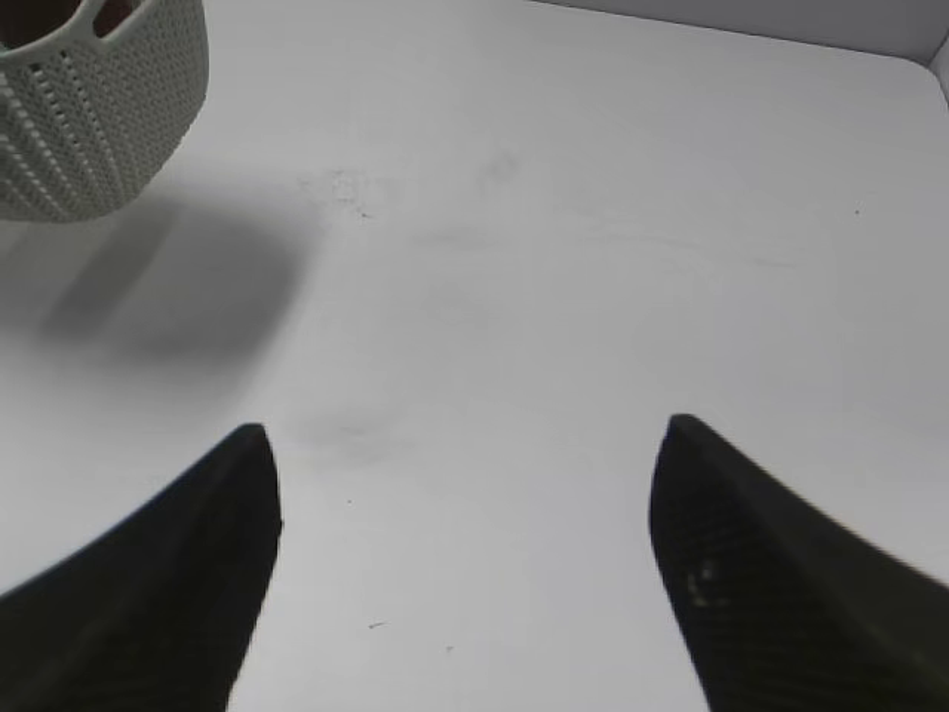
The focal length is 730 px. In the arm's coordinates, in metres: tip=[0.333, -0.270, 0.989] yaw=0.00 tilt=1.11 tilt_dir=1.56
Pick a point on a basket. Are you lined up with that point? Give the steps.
Basket: at (100, 104)
Spot straight below the gripper: below the image
Offset right in the image ~ -0.140 m
Offset up in the image ~ 0.194 m
Image right, in the arm's axes = (cos(yaw), sin(yaw)) = (cos(0.00), sin(0.00)) = (1.000, 0.000)
Image up, in the arm's axes = (-sin(yaw), cos(yaw)) = (0.000, 1.000)
Move = offset right * image right + offset up * image up = -0.140 * (1.000, 0.000) + 0.194 * (0.000, 1.000) = (-0.140, 0.194) m
Target = tip + move = (0.333, -0.270) + (-0.140, 0.194) = (0.193, -0.076) m
Length of the move = sqrt((-0.140)**2 + 0.194**2) = 0.239 m
Lined up (within 0.02 m)? 0.239 >= 0.02, so no
